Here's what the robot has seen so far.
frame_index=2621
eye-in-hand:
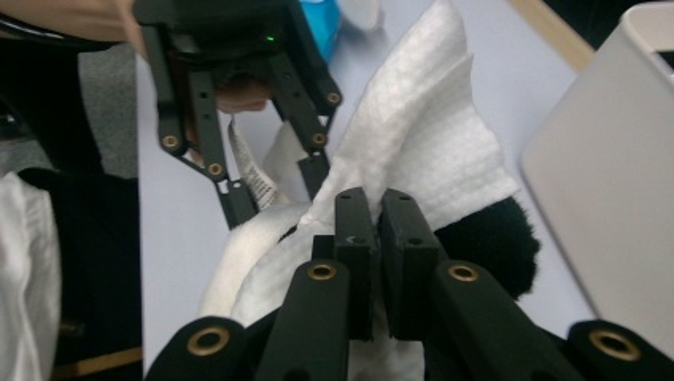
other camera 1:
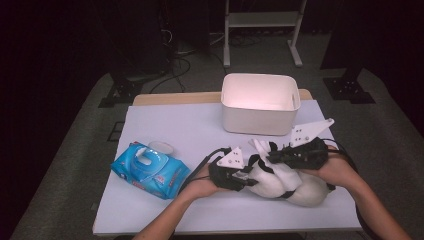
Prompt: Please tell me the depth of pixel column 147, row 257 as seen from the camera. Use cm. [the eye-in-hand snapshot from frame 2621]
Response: Approx. 26cm.

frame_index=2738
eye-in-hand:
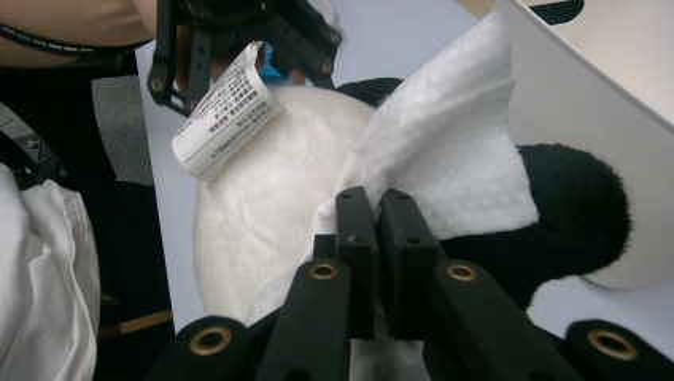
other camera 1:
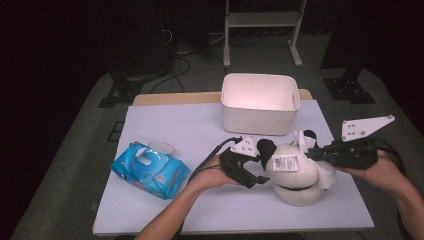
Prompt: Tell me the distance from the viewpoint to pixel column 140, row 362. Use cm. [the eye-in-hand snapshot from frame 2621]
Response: Approx. 31cm.

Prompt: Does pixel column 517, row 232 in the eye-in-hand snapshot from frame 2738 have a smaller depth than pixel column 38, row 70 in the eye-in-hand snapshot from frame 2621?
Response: Yes.

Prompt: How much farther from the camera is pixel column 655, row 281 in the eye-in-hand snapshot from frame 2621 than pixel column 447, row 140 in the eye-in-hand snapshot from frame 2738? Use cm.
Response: 10cm.

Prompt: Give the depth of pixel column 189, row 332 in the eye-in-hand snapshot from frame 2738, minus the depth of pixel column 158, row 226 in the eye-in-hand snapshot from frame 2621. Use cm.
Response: -22cm.

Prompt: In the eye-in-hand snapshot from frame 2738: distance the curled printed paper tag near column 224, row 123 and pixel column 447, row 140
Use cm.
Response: Approx. 9cm.

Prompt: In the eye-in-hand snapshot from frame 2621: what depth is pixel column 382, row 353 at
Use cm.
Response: Approx. 8cm.

